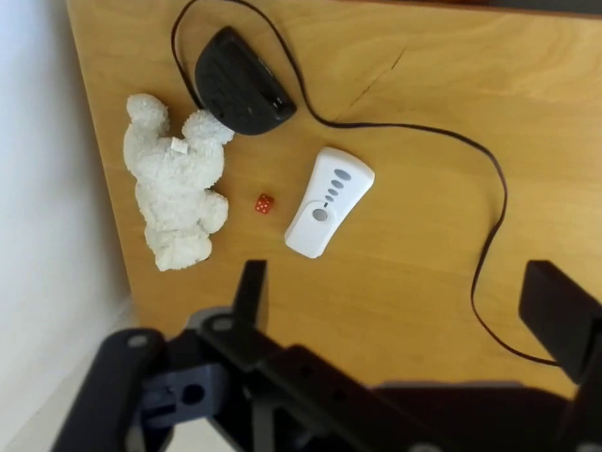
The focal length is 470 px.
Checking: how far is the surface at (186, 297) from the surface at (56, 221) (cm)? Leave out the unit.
19.5
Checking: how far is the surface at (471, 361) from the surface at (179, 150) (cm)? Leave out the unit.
42.7
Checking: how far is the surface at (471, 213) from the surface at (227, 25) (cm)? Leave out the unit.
29.9
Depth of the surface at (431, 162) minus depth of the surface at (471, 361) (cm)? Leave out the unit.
-12.6
